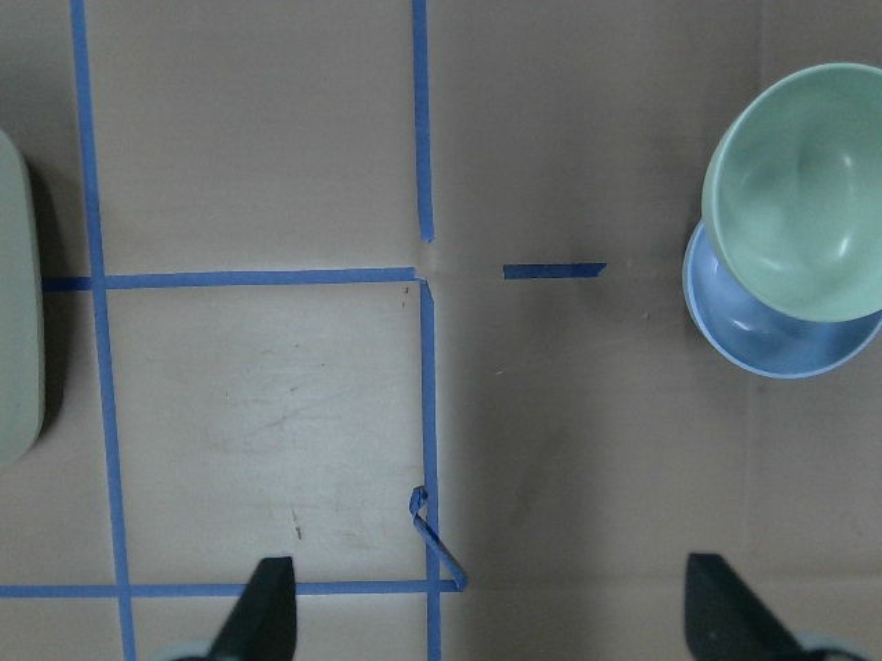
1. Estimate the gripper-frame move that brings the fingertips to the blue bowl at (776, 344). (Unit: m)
right by 0.214 metres, up by 0.020 metres and forward by 0.278 metres
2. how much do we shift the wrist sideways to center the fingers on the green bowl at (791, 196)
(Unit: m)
right by 0.203 metres
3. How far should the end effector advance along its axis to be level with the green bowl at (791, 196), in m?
0.247 metres
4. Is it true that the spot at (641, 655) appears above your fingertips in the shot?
no
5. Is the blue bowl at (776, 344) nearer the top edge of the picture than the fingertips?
yes
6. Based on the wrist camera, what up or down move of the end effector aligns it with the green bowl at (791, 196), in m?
up by 0.117 metres
